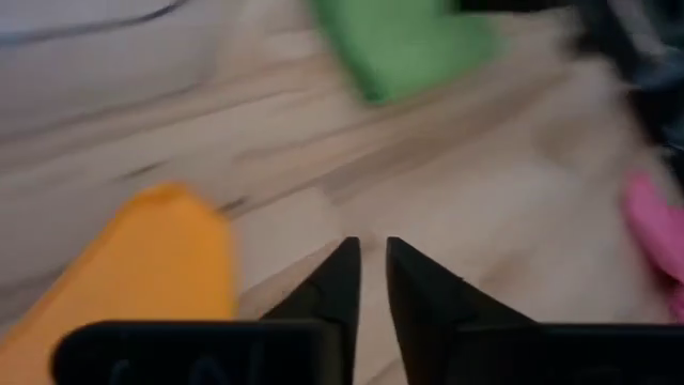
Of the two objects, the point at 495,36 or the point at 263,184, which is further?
the point at 495,36

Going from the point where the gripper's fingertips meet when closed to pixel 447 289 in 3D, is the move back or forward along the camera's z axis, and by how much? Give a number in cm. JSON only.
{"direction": "back", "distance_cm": 3.9}

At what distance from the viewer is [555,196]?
37.4cm

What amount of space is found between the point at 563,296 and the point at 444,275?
13.20 inches

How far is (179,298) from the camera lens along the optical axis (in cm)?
18.0

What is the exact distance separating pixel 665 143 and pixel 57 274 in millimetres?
691

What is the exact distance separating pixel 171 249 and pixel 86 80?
0.110 meters

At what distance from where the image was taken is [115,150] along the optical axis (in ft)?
0.633

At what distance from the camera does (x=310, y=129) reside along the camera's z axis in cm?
25.5

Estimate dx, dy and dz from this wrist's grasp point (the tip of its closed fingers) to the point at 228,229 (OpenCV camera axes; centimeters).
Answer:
(-8.0, 0.1, 9.7)

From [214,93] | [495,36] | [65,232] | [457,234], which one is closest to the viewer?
[65,232]

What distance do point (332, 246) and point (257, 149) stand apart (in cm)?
8.4

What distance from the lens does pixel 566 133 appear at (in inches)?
16.30

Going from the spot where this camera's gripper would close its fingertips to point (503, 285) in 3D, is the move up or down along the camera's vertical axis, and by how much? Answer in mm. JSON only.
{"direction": "down", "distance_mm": 60}

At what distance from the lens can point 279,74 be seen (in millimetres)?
255

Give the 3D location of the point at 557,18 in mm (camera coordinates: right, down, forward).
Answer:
(296, -247, 476)

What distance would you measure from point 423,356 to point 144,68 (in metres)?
0.228

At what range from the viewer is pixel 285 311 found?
2.41 inches

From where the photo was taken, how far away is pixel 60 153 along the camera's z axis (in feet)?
0.591

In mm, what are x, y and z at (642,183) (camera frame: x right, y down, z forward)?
(402, -17, 462)

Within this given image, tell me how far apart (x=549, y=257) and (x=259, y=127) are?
30.4 centimetres

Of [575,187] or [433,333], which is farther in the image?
[575,187]

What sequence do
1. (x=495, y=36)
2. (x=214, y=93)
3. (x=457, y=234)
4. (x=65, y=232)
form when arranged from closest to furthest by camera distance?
1. (x=65, y=232)
2. (x=214, y=93)
3. (x=457, y=234)
4. (x=495, y=36)

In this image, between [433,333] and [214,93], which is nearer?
[433,333]

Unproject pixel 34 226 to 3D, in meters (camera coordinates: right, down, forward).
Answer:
(-0.152, 0.015, 0.168)

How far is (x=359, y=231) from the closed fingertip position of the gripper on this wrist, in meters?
0.143

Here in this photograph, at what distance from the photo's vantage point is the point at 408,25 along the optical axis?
0.311 meters
